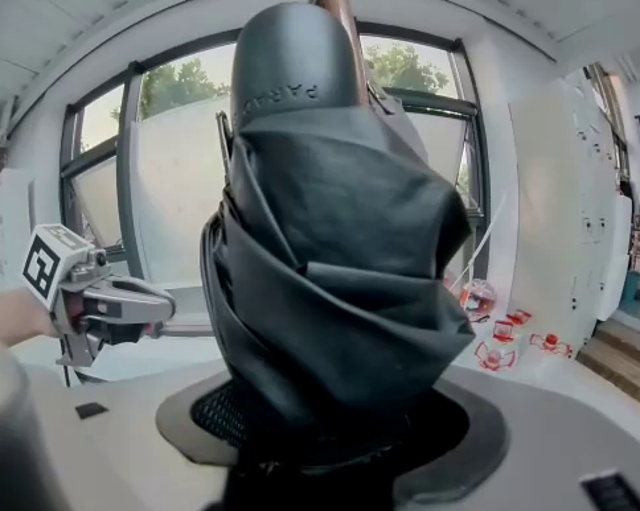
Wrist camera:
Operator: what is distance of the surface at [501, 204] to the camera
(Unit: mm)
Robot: approx. 1018 mm
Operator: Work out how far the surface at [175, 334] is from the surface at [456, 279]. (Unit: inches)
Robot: approx. 90.0 in
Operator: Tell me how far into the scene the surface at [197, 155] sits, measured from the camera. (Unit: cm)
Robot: approx. 113.5 cm
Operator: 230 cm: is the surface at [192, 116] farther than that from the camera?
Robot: no
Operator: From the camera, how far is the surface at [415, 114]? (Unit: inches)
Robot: approx. 44.3 in
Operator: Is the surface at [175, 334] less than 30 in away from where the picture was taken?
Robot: no
